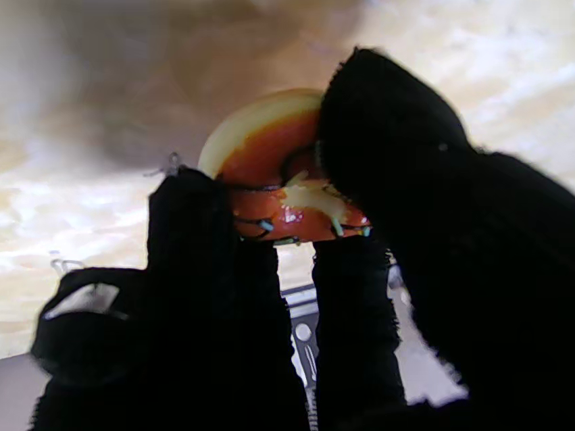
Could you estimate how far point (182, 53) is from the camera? The depth is 8.3 centimetres.
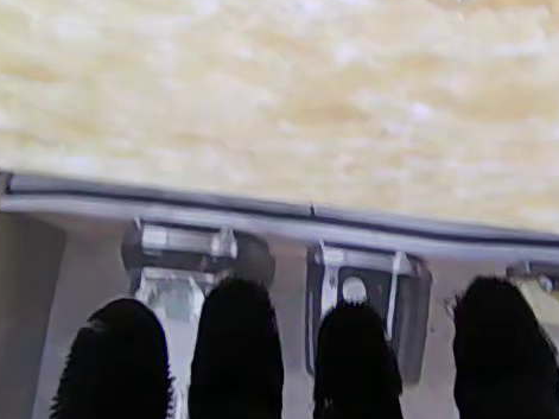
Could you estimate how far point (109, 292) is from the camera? The depth is 50.8 centimetres.
